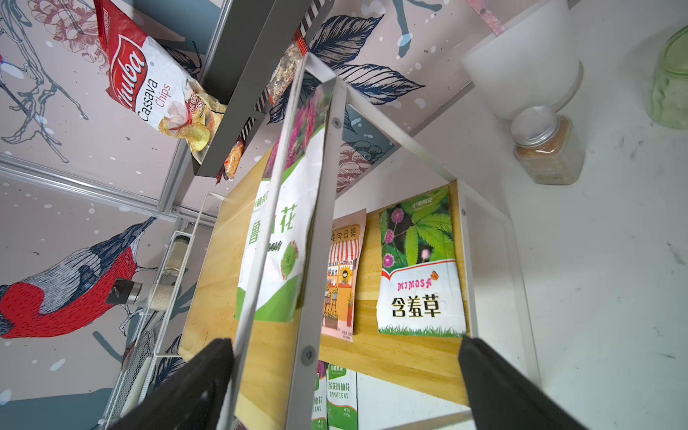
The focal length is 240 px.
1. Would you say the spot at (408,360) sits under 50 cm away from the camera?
yes
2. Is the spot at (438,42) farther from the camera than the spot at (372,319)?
yes
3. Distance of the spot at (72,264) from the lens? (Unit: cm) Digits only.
63
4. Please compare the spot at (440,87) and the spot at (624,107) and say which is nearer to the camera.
spot at (624,107)
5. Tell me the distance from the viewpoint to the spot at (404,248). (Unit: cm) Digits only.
29
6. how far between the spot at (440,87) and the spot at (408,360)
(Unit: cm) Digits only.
52
